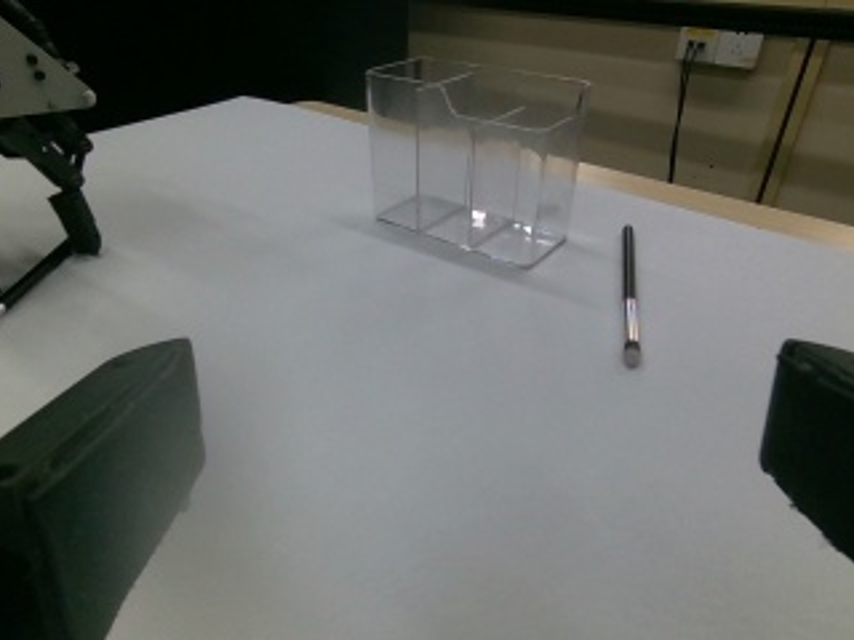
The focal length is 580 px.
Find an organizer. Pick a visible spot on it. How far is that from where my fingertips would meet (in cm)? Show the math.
Where the fingertips would meet: at (474, 352), depth ≈ 11.2 cm
Organizer: at (473, 126), depth ≈ 32.7 cm
Forward = object depth - fingertip depth = 32.7 - 11.2 = 21.5 cm
Right of the fingertips ≈ 1.7 cm
Down from the fingertips ≈ -11.5 cm
Total distance = sqrt(forward^2 + right^2 + down^2) = sqrt(21.5^2 + 1.7^2 + (-11.5)^2) = 24.4 cm
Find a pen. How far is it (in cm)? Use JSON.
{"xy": [631, 350], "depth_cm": 27.9}
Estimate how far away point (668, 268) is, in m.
0.357
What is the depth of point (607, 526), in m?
0.204
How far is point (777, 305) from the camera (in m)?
0.322
